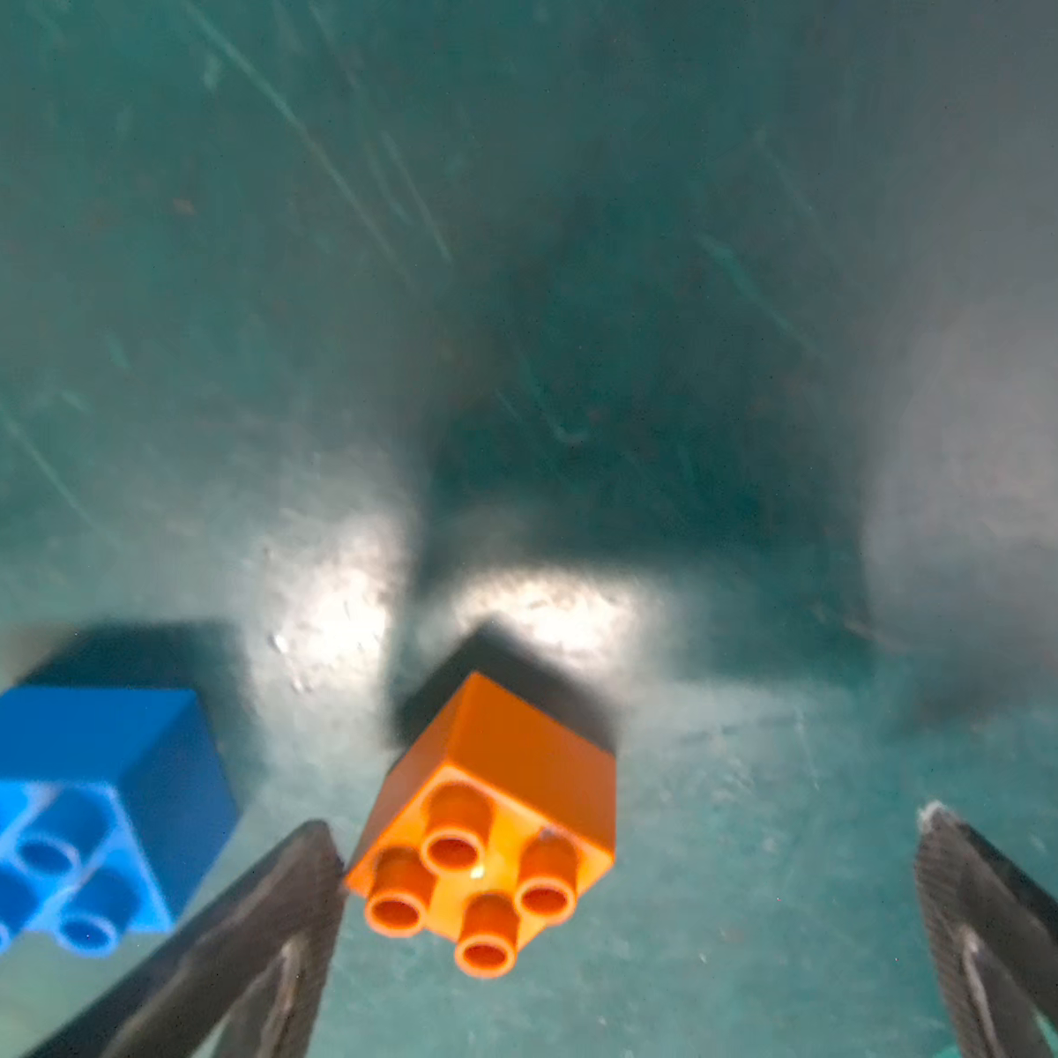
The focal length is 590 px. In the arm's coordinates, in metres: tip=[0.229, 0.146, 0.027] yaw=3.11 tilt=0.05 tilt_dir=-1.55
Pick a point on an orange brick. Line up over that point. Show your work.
Orange brick: at (488, 835)
Going straight down, the gripper lands at: (610, 862)
Gap right in the picture ≈ -0.017 m
Gap up in the picture ≈ 0.012 m
Picture right, in the arm's axes = (cos(yaw), sin(yaw)) = (cos(3.11), sin(3.11)) = (-1.000, 0.032)
Picture up, in the arm's axes = (-sin(yaw), cos(yaw)) = (-0.032, -1.000)
Move = gap right * picture right + gap up * picture up = -0.017 * (-1.000, 0.032) + 0.012 * (-0.032, -1.000) = (0.017, -0.013) m
Goal = tip + move = (0.229, 0.146) + (0.017, -0.013) = (0.246, 0.133) m
Length of the move = sqrt(0.017^2 + (-0.013)^2) = 0.021 m
Lined up before the move (within 0.02 m)? 0.021 >= 0.02, so no
